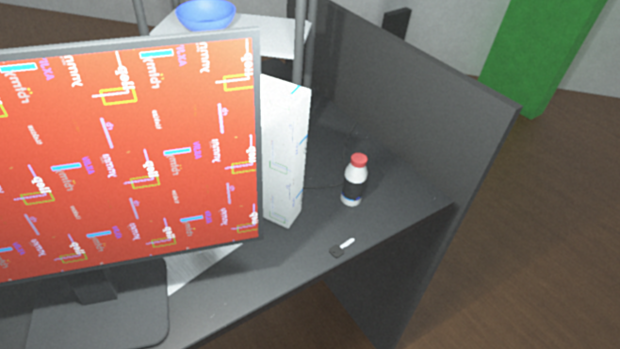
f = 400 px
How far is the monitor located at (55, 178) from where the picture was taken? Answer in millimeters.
434mm.
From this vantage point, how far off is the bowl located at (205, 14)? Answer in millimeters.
861mm.
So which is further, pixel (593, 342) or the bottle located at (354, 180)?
Pixel (593, 342).
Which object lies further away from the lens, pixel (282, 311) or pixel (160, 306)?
Pixel (282, 311).
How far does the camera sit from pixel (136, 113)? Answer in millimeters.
410mm.
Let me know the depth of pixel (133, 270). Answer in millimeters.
687mm.
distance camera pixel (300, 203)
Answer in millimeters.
807mm.
